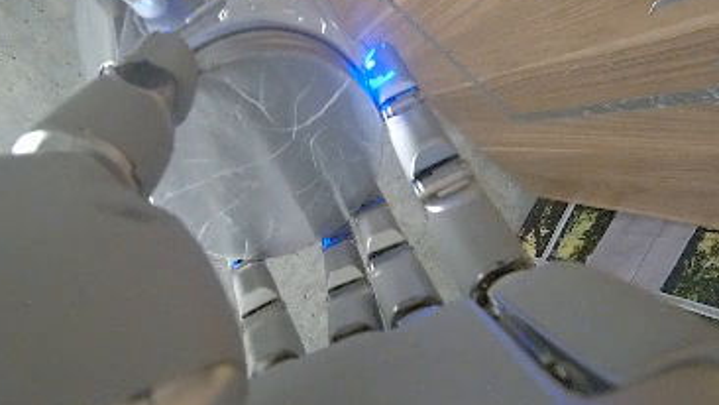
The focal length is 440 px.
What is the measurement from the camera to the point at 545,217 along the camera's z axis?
0.98 meters

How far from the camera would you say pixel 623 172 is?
0.67 meters

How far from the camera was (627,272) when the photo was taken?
0.73m

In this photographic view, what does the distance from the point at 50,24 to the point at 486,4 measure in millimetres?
760

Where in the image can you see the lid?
(244, 138)

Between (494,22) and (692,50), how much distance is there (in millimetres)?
211

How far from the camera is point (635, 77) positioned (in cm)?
48.2

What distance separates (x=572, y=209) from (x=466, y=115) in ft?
0.95

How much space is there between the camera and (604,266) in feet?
2.55

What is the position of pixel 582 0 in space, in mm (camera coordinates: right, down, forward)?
(211, -176, 442)

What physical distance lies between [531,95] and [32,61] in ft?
2.81

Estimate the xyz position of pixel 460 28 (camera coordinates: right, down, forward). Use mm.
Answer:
(135, -216, 617)

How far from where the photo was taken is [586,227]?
0.87m

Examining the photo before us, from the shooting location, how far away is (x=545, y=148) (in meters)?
0.77

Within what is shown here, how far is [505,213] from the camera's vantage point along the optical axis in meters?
1.02
